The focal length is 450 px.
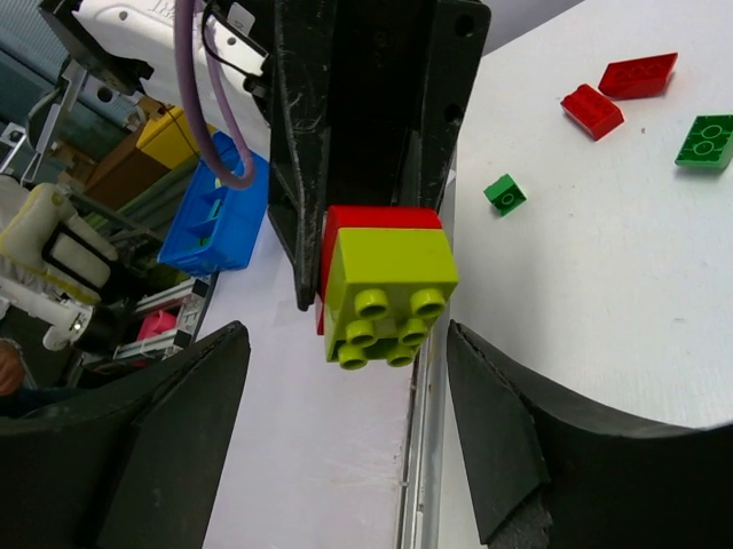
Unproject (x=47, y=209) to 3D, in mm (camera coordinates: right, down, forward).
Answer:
(-1306, -292, 1813)

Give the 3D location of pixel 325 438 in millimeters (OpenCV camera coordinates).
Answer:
(-47, 181, 513)

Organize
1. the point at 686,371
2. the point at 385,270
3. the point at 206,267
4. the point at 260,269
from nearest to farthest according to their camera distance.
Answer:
1. the point at 385,270
2. the point at 686,371
3. the point at 260,269
4. the point at 206,267

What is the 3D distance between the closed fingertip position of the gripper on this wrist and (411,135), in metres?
0.090

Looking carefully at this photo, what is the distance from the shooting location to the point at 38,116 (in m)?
0.608

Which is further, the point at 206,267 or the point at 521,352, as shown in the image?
the point at 206,267

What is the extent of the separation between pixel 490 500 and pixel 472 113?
59.9 cm

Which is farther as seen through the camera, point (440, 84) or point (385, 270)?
point (440, 84)

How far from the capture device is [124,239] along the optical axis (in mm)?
3119

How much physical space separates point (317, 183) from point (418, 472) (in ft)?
1.124

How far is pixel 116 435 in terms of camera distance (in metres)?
0.070

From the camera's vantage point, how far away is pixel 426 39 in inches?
7.09

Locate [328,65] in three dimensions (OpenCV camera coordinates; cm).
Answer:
(-1.4, -8.0, 16.6)

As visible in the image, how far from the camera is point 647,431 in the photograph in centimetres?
6.2

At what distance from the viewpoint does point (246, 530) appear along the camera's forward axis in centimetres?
52.6

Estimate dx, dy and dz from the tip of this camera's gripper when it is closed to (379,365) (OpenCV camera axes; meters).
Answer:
(0.021, 0.079, 0.360)

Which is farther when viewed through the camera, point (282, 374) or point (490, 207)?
point (282, 374)

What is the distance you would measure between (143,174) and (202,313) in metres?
3.872

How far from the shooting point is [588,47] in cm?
52.8

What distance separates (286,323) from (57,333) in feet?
2.143

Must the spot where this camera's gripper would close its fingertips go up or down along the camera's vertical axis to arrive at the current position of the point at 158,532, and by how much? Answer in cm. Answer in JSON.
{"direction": "down", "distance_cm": 3.2}

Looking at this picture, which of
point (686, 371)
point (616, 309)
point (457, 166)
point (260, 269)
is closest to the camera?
point (686, 371)

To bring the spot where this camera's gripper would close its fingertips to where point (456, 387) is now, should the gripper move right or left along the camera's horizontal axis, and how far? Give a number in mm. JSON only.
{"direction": "right", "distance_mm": 33}

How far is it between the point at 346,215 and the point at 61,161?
5.114 meters

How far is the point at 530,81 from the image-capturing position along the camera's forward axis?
1.856 feet

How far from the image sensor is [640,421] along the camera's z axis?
0.246ft

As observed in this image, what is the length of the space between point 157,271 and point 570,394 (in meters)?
3.229
